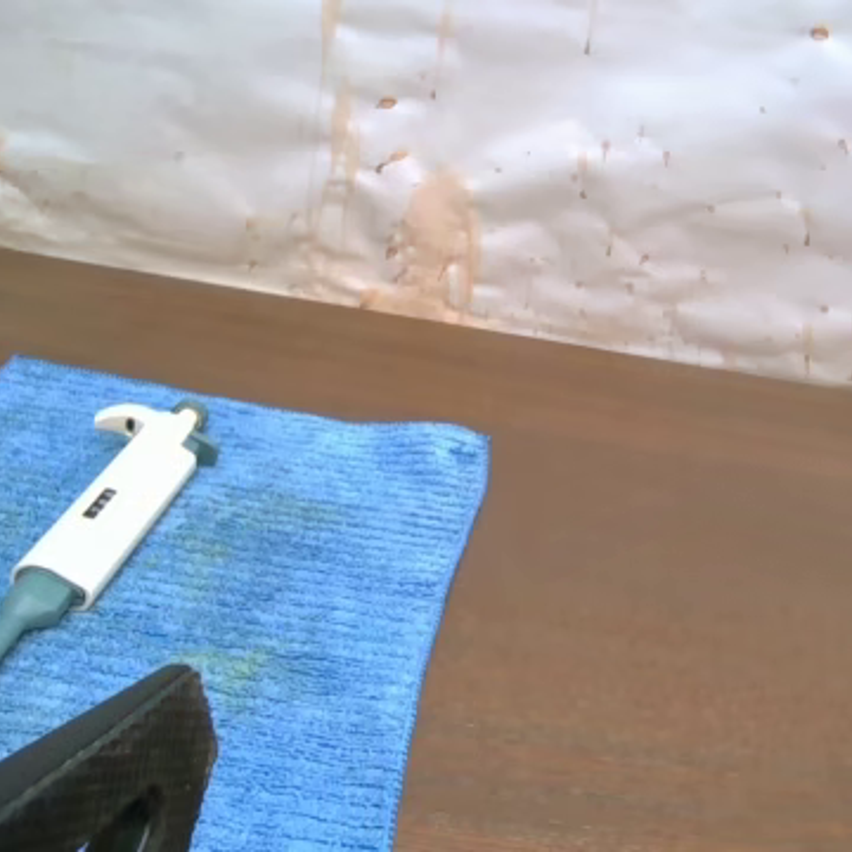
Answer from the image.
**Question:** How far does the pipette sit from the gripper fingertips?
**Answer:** ~280 mm

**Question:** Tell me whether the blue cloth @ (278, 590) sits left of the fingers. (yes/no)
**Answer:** yes

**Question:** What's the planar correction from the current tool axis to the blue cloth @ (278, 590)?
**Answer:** left 125 mm and down 139 mm

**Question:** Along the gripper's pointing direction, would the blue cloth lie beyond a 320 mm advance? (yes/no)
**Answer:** no

